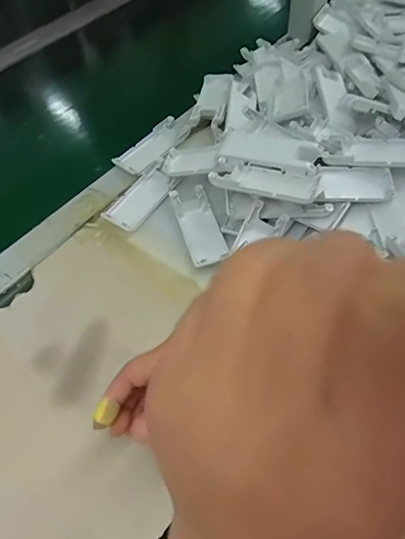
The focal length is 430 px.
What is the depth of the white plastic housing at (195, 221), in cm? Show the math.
Endpoints: (175, 189), (205, 266)
True size ≈ 8.9 cm
Size in pixels = sqrt((205 - 175)^2 + (266 - 189)^2) = 83 px
Distance from the camera = focal length * true size / size in pixels = 430 * 8.9 / 83 = 46.1 cm
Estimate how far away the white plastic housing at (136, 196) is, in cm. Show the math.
Endpoints: (102, 217), (161, 160)
True size ≈ 9.2 cm
Size in pixels = sqrt((161 - 102)^2 + (217 - 160)^2) = 82 px
Distance from the camera = focal length * true size / size in pixels = 430 * 9.2 / 82 = 48.2 cm
